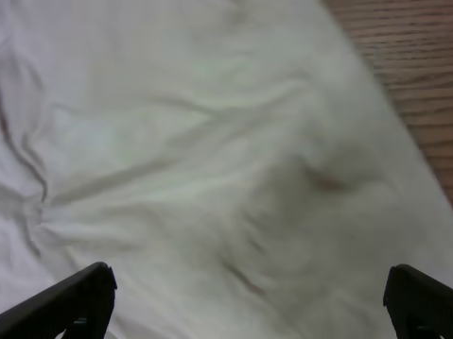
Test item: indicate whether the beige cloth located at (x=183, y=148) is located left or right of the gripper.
Going by the photo, left.
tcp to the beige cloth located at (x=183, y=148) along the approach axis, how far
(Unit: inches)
Approximately 6.1 in.
